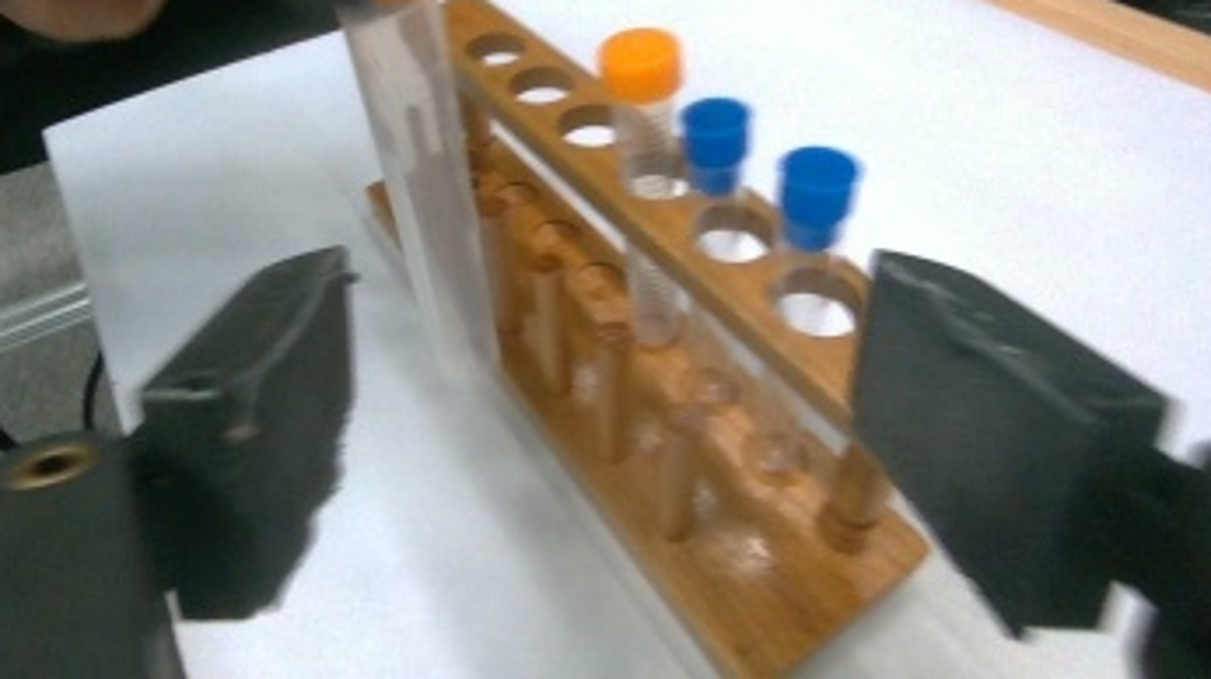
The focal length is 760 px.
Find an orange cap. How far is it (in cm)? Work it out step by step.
Pixel: (638, 57)
Endpoints: (600, 66), (680, 66)
Span in pixels = 680 - 600 = 80 px
Physical span ≈ 2.0 cm
Distance = focal length · physical span / span in pixels = 760 · 2.0 / 80 = 19.0 cm
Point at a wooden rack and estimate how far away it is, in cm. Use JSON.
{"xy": [771, 547], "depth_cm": 21.1}
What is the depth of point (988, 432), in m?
0.078
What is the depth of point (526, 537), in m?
0.233
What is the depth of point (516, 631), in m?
0.214
